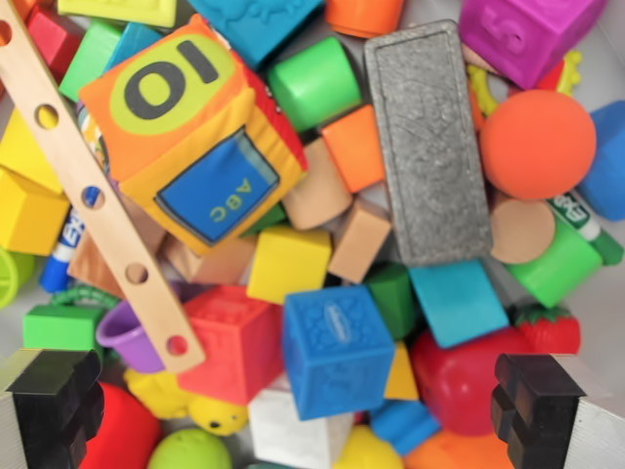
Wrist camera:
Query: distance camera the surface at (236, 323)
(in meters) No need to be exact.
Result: The depth is 0.29 meters.
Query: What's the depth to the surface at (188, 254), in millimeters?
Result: About 326 millimeters.
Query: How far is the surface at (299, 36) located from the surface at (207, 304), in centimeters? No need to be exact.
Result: approx 18 centimeters
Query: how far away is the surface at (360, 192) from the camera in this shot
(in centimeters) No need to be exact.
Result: 33 centimeters, roughly.
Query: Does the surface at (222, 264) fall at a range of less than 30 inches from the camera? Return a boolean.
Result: True
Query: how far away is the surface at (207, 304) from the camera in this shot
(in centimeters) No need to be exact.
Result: Approximately 32 centimeters.
